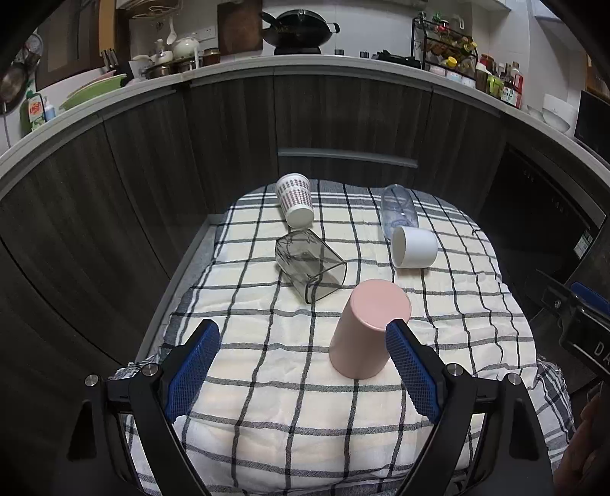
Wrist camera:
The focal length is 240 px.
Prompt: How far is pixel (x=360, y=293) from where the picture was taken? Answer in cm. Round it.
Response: 21 cm

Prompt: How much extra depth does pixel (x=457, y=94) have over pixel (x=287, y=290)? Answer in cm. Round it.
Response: 25 cm

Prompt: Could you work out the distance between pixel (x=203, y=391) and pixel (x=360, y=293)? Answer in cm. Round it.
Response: 21 cm

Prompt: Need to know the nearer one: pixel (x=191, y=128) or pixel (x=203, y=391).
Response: pixel (x=203, y=391)

